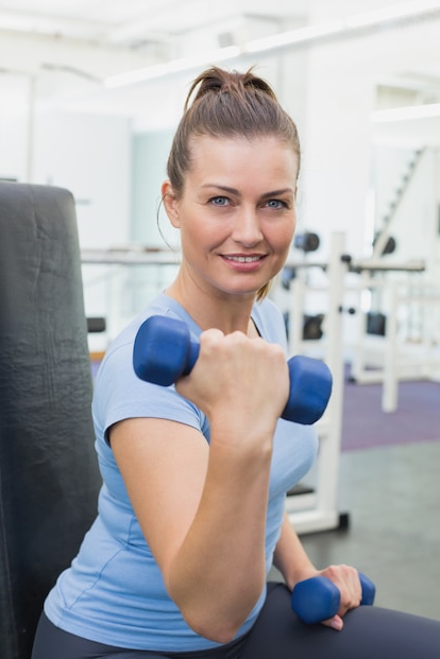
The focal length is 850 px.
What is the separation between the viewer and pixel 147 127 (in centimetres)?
960

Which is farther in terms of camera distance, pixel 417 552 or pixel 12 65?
pixel 12 65

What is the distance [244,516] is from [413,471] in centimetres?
350

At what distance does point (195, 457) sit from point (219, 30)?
822cm

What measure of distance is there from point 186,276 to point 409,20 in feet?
16.4

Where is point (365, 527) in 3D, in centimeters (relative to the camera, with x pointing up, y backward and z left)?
(-75, -320, -55)

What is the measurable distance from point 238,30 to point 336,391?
4014 millimetres

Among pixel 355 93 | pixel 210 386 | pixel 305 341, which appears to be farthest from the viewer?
pixel 355 93

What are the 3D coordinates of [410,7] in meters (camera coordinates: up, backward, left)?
(1.91, -5.03, -1.13)

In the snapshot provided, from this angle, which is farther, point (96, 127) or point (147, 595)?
point (96, 127)

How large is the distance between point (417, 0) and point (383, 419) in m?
2.52

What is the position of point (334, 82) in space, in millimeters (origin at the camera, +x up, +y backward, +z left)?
(2151, -7369, -992)

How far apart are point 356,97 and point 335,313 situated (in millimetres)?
4341

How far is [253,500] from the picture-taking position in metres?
0.68

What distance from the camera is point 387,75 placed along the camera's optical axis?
6.83m

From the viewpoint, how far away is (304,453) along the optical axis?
3.48 feet

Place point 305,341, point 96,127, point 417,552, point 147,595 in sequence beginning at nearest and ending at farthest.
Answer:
point 147,595 < point 417,552 < point 305,341 < point 96,127

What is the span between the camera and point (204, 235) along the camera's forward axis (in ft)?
3.14

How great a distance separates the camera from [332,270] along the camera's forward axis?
3256 millimetres

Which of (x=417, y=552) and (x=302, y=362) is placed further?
(x=417, y=552)

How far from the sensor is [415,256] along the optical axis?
6939 mm

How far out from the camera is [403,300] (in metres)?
5.87

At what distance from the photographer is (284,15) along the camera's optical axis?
26.2 feet
